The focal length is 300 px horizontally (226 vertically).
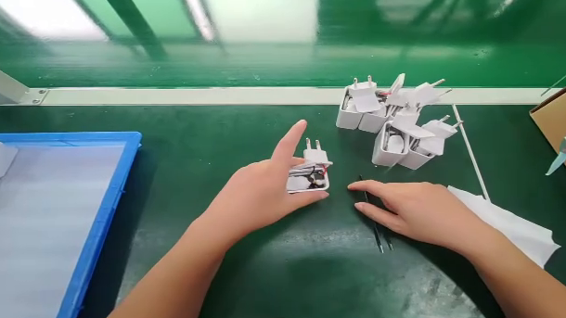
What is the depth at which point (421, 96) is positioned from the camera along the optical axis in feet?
1.152

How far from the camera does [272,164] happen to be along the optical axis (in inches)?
11.11

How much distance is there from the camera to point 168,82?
0.486 m

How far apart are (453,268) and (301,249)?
6.63 inches

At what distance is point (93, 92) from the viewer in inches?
18.90

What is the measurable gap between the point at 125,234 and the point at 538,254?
47.1cm

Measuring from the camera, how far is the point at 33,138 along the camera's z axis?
416 mm

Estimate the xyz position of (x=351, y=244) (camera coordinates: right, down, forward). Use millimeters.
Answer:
(79, 128, 348)

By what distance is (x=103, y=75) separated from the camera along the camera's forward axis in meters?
0.517

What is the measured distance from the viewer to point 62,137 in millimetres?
413

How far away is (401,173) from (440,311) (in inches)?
8.17

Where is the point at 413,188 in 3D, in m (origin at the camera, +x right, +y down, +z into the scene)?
(0.134, 0.040, 0.302)

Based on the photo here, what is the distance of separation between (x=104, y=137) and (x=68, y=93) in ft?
0.531

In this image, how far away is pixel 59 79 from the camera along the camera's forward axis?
513 mm

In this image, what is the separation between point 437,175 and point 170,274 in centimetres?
36.3

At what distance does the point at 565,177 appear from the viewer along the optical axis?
0.370 m

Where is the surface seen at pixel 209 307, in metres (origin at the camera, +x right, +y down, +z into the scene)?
(-0.078, 0.211, 0.345)

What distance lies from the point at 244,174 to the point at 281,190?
0.133 ft
